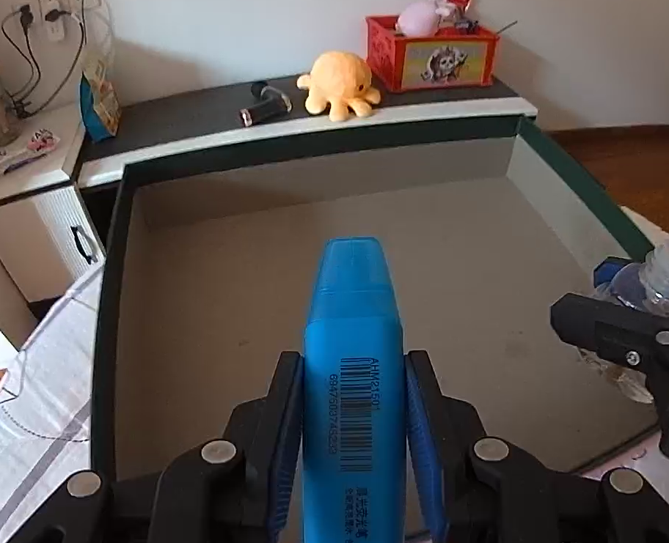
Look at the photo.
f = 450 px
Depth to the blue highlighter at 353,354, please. About 10.5 cm
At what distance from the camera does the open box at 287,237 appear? About 28.9 cm
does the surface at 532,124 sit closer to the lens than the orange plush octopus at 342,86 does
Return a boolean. True
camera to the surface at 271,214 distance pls About 30.4 cm
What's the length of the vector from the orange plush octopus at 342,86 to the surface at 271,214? About 79.9 cm
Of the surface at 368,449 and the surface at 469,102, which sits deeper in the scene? The surface at 469,102
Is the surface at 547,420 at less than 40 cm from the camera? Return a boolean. True
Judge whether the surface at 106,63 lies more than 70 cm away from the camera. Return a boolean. True
